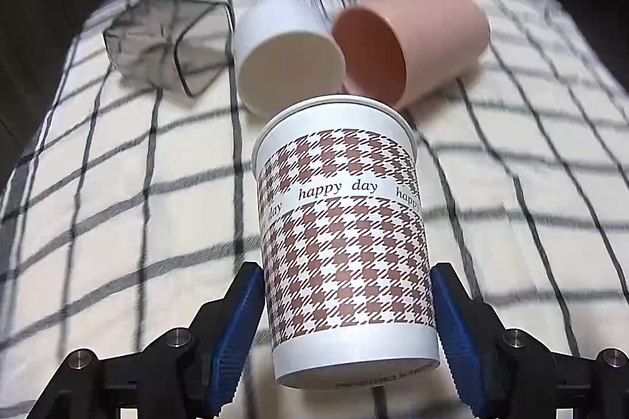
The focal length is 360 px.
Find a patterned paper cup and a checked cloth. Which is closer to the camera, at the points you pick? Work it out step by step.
Patterned paper cup: at (342, 227), depth ≈ 10.3 cm
Checked cloth: at (563, 209), depth ≈ 20.5 cm
Comparison: 10.3 < 20.5
Answer: patterned paper cup
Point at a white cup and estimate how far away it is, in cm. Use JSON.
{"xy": [287, 58], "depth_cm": 19.8}
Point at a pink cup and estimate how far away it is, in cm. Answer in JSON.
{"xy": [402, 48], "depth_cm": 18.7}
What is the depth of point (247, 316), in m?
0.092
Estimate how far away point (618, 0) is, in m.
0.482
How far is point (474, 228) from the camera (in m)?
0.194
